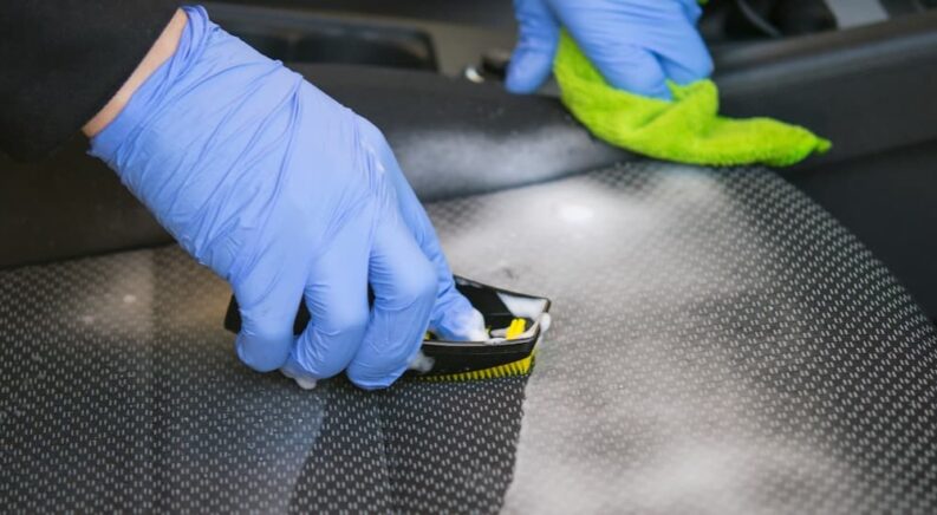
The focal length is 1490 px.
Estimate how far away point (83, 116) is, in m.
0.609
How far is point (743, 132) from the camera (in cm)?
74.5
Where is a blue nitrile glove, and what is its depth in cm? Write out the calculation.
Location: (286, 209)
Endpoints: (158, 71), (417, 347)
Apparent size = √((417 - 158)² + (347 - 71)²) = 378 px
Physical size ≈ 16.0 cm
Distance = focal length · physical size / apparent size = 1490 · 16.0 / 378 = 63.1 cm
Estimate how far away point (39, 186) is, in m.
0.730
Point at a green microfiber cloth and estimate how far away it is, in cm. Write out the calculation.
Location: (676, 121)
Endpoints: (560, 87), (825, 151)
Apparent size = √((825 - 560)² + (151 - 87)²) = 273 px
Physical size ≈ 13.6 cm
Distance = focal length · physical size / apparent size = 1490 · 13.6 / 273 = 74.2 cm
